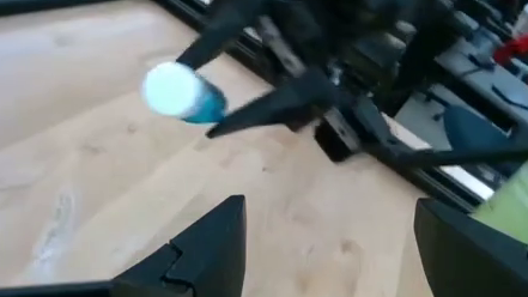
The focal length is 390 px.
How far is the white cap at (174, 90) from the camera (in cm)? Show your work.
Physical size ≈ 2.4 cm
Edge pixels: (146, 77), (197, 101)
Size in pixels = √((197 - 146)² + (101 - 77)²) = 56 px
Depth = focal length × physical size / size in pixels = 390 × 2.4 / 56 = 16.7 cm
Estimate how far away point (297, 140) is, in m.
0.56
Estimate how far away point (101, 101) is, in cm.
41.7
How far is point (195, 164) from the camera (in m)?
0.42
